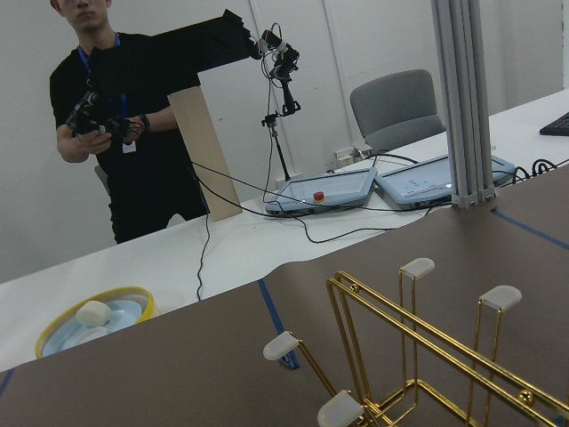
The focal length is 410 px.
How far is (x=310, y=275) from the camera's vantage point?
65.2 cm

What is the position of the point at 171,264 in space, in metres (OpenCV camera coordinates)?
(-0.296, 0.129, 1.076)

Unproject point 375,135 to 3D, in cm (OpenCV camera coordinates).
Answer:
(48.0, -42.0, 217.5)

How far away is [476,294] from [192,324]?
1.303 feet

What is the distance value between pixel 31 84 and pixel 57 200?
24.91 inches

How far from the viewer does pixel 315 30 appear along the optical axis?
2.462 meters

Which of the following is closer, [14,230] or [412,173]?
[412,173]

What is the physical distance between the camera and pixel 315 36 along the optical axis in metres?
2.474

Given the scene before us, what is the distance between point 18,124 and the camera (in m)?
2.174

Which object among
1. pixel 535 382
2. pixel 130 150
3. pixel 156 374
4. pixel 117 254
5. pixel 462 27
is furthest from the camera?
pixel 130 150

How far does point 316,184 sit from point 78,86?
2.981 feet

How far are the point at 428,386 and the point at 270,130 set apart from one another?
48.99 inches

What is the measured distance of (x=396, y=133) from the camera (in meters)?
2.175

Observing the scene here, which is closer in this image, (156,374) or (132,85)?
(156,374)

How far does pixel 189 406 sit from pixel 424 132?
2014 mm

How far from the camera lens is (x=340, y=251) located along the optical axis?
0.695m

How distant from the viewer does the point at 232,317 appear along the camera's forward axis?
605 mm

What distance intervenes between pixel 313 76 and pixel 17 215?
1.903 m

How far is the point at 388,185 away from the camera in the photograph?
1.104 metres

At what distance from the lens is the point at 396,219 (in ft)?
3.233

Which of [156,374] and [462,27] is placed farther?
[462,27]

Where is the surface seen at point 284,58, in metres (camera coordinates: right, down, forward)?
(-0.002, -0.467, 1.228)

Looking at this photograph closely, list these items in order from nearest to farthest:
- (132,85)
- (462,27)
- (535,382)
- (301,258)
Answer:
1. (535,382)
2. (462,27)
3. (301,258)
4. (132,85)
